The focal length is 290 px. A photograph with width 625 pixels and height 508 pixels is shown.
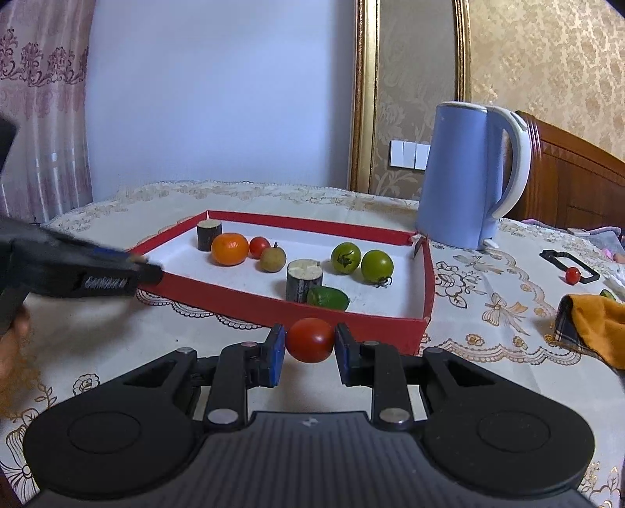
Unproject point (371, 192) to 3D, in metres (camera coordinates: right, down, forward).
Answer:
(0.210, -0.234, 0.963)

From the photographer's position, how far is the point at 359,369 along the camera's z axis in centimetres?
9.4

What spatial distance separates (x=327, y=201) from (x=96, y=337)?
0.520 meters

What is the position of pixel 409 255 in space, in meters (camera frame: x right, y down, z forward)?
(0.129, -0.007, 0.363)

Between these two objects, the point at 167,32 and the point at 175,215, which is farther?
the point at 167,32

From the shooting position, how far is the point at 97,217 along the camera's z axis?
0.523 m

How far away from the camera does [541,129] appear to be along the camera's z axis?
774 millimetres

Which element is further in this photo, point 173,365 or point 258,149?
point 258,149

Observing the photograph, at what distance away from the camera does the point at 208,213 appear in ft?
1.415

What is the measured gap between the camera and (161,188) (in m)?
0.757

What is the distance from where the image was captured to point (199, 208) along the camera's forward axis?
0.562m

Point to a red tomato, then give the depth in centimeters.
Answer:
[310, 340], 13.4 centimeters

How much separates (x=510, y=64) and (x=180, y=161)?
138.7 centimetres

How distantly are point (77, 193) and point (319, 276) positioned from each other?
4.688 ft

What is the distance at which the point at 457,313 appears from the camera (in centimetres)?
26.1

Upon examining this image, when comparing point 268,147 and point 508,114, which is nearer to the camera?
point 508,114

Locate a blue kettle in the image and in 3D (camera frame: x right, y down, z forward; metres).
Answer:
(461,176), at (0.230, -0.128, 0.387)

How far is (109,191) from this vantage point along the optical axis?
1117 mm

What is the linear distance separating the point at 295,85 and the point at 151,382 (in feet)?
3.511
